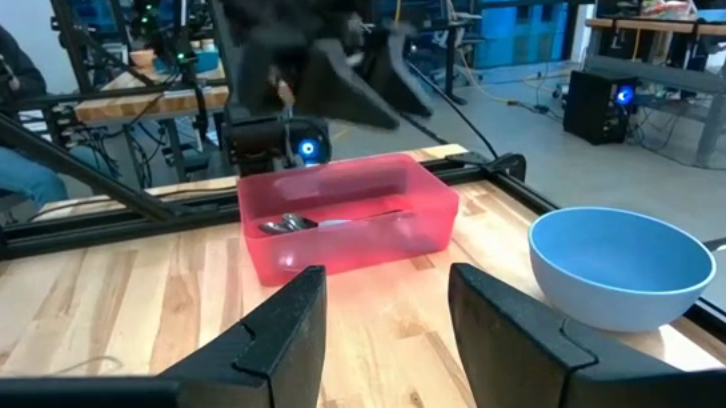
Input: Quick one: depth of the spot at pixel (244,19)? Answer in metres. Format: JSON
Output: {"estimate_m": 0.36}
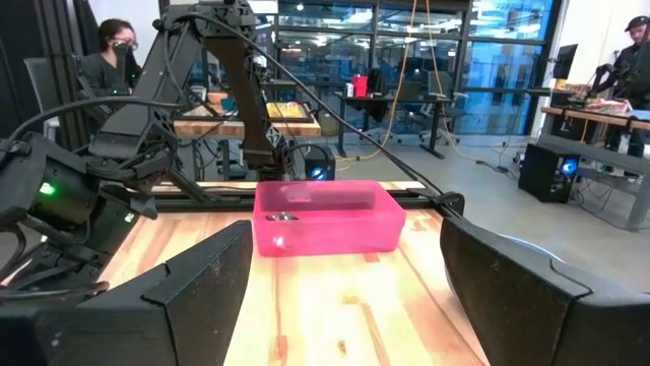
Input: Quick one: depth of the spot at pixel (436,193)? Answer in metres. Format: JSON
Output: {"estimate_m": 0.78}
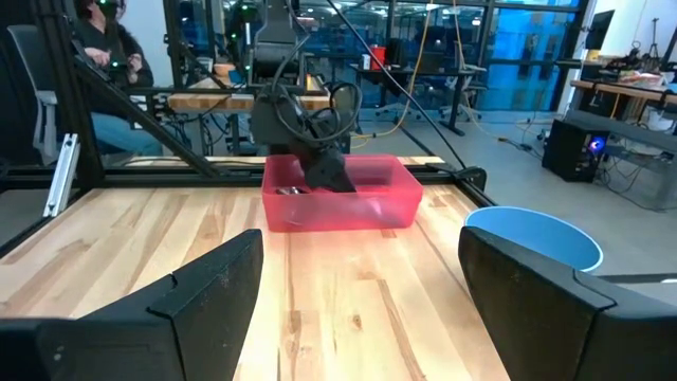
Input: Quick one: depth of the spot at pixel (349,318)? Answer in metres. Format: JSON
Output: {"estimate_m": 0.38}
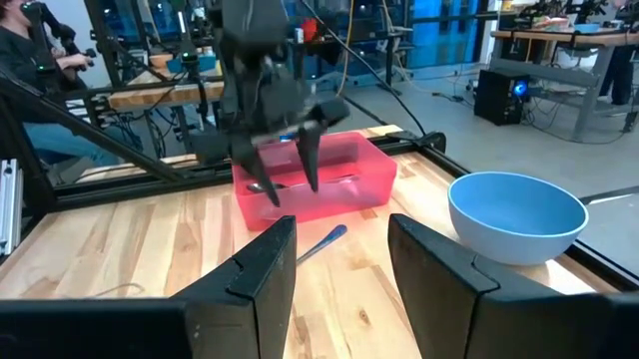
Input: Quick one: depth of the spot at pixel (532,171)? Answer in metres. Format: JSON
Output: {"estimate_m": 2.32}
